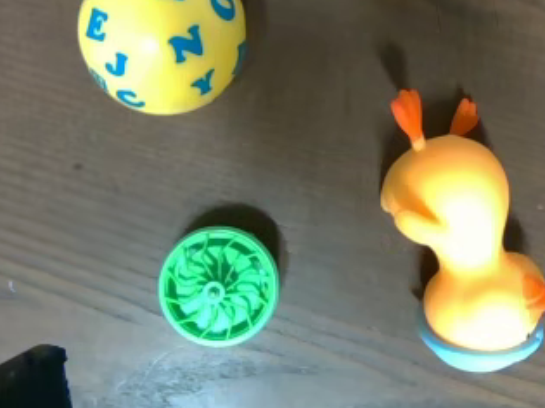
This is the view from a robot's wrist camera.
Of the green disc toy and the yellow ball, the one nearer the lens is the yellow ball.
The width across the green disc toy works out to 5 centimeters.
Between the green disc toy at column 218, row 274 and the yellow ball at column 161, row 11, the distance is 11 centimeters.
